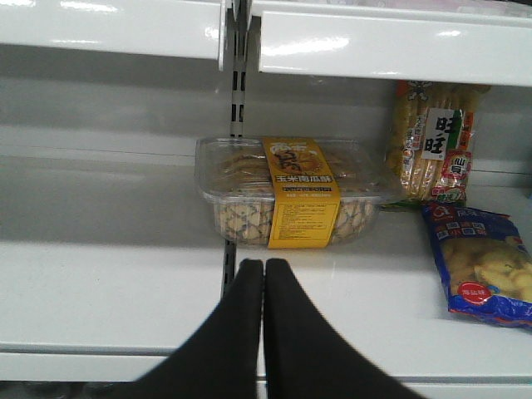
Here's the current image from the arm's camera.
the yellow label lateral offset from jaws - right by 46 mm
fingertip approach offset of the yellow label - 320 mm
